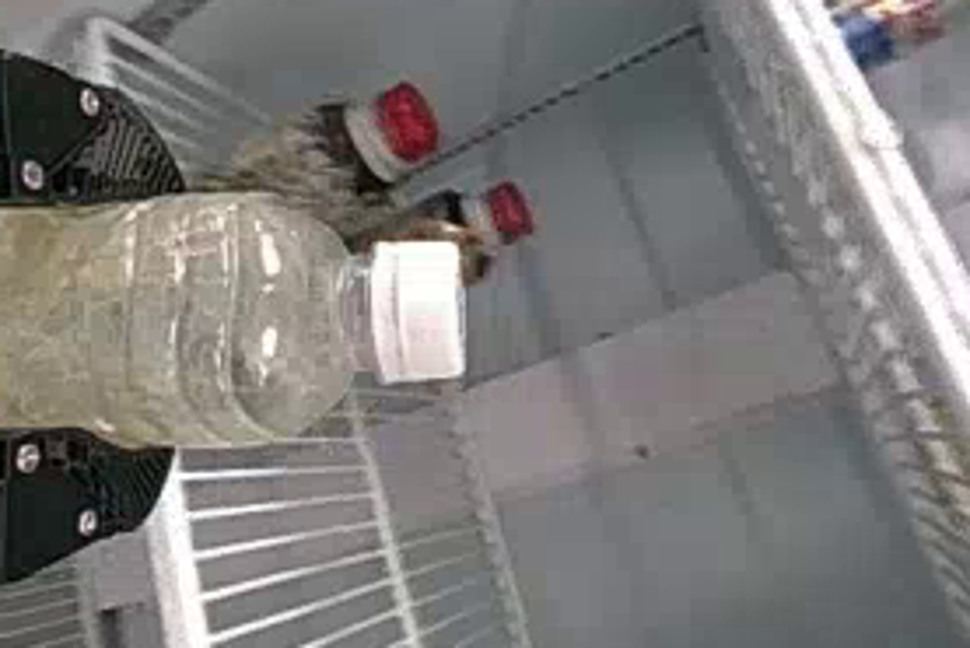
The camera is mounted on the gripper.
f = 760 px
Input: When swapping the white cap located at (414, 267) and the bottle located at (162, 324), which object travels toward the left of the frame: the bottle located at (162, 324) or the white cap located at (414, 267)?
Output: The white cap.
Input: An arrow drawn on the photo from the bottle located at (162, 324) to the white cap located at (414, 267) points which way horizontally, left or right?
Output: Right.
